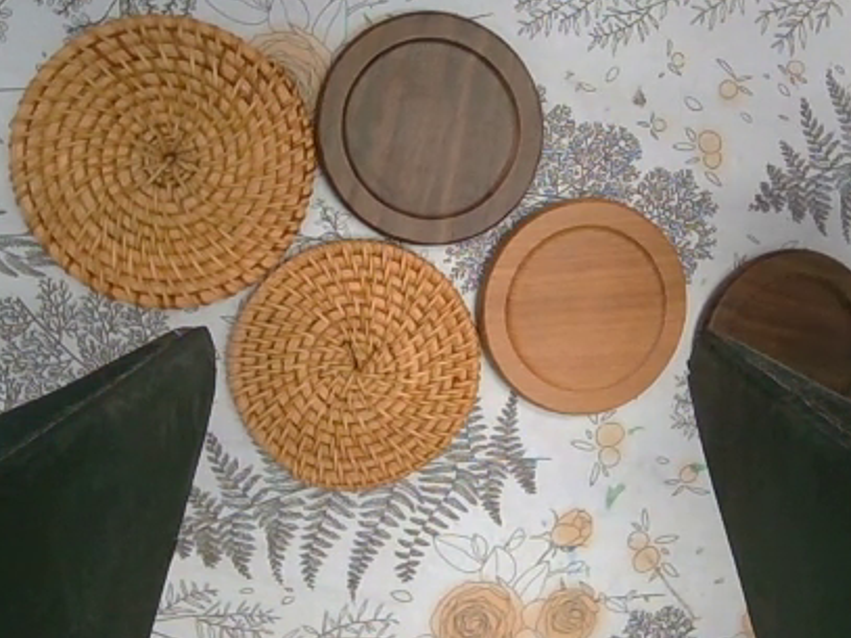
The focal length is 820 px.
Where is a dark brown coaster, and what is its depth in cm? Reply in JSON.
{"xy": [427, 103], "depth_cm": 31.8}
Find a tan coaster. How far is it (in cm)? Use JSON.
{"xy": [164, 145], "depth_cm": 30.0}
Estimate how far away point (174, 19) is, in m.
0.30
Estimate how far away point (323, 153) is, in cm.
31.1
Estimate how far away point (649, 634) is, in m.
0.37
